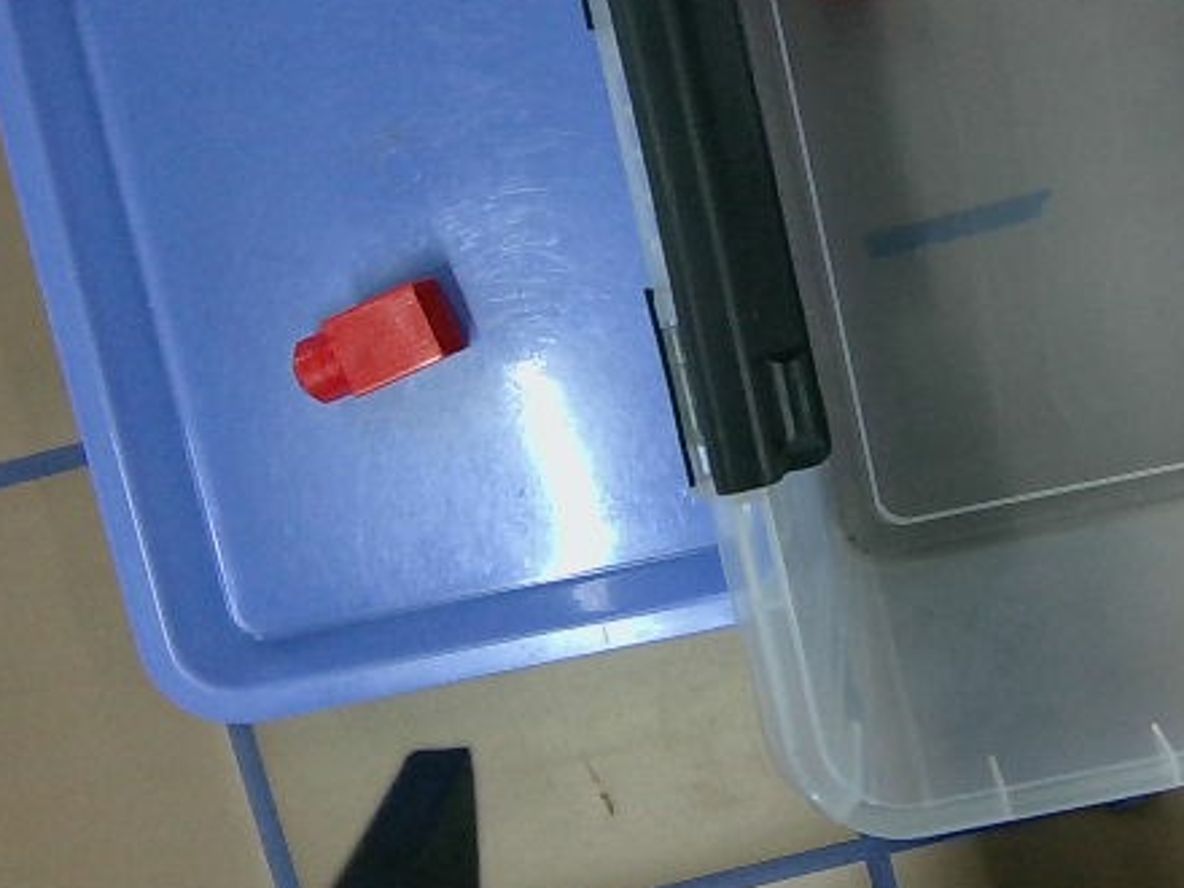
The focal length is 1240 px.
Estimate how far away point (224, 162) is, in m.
0.487
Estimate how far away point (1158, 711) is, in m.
0.352
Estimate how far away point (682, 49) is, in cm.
31.3
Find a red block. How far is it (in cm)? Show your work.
Pixel: (404, 329)
Opposite edges: (297, 379), (449, 310)
Size in the image = √((449 − 297)² + (379 − 310)²) = 167 px
Physical size ≈ 6.1 cm
Depth = focal length × physical size ÷ size in the image = 1240 × 6.1 ÷ 167 = 45.3 cm
